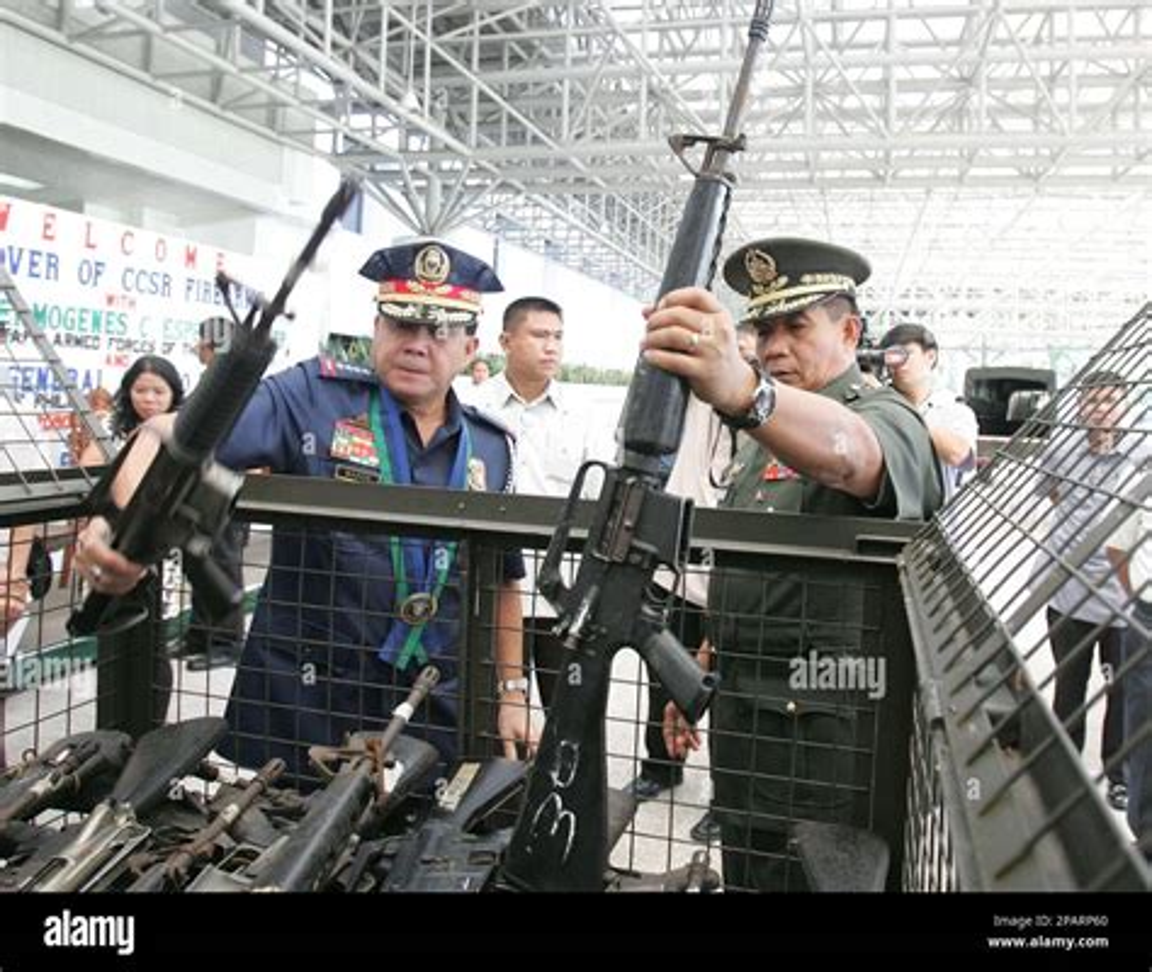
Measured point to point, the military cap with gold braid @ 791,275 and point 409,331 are 72 centimetres apart.
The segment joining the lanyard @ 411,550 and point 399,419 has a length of 34 centimetres.
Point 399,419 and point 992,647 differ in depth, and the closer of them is point 992,647.
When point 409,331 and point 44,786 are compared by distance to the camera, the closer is point 44,786.
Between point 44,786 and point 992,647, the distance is 143 centimetres.
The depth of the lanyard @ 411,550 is 264 centimetres.
